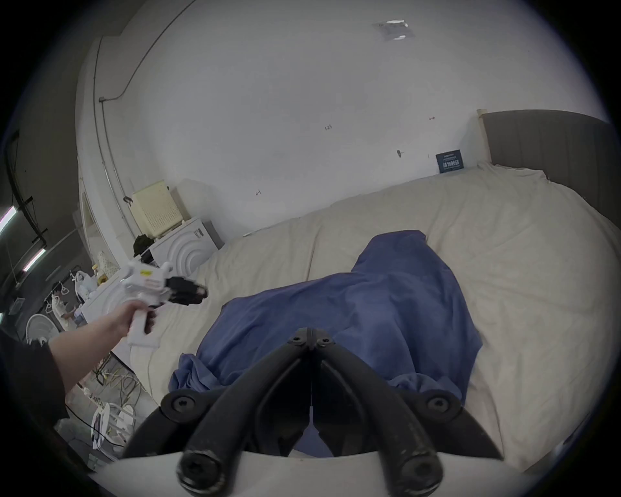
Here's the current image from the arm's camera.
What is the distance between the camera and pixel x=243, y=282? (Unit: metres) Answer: 0.637 metres
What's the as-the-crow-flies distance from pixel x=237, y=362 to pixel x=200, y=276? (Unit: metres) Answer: 0.797 metres
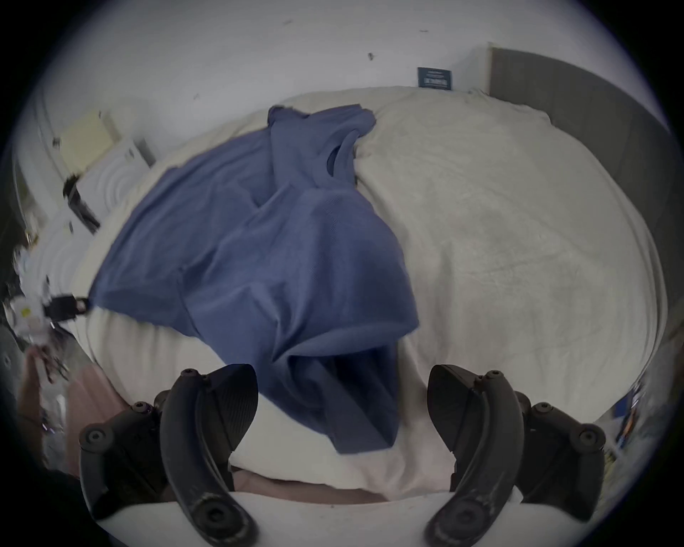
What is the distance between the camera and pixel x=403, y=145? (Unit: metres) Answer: 0.238 metres
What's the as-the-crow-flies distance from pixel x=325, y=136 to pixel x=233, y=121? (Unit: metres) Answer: 0.781 metres
